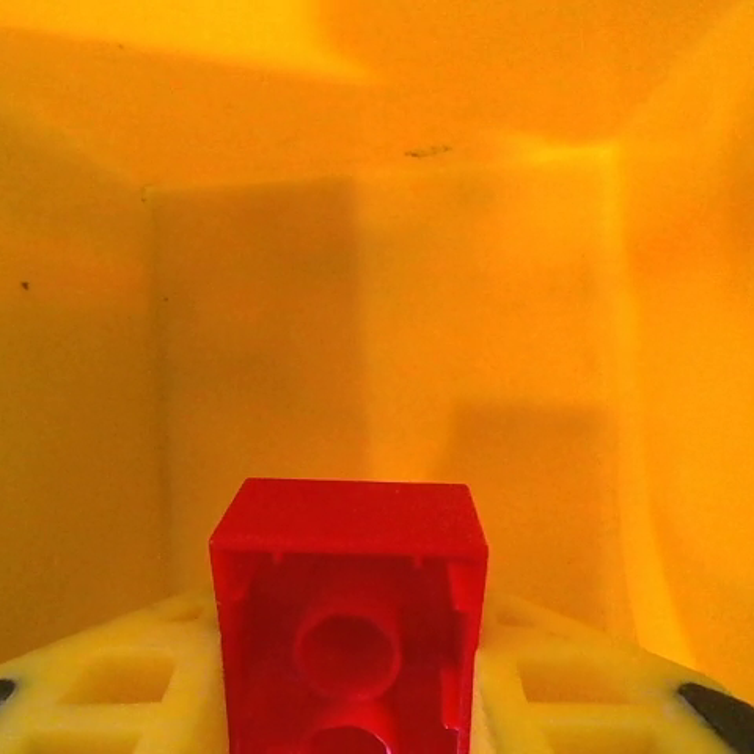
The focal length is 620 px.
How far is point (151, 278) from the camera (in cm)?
13.5
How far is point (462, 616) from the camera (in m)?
0.07
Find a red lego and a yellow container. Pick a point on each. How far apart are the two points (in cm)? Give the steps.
Red lego: pixel (351, 581), depth ≈ 7.2 cm
Yellow container: pixel (514, 250), depth ≈ 12.7 cm
Offset in the image plane ≈ 6.1 cm
Depth offset = 12.7 − 7.2 = 5.5 cm
Total distance = √(offset in the image plane² + depth offset²) = √(6.1² + 5.5²) = 8.2 cm
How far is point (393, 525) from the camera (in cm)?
7.3
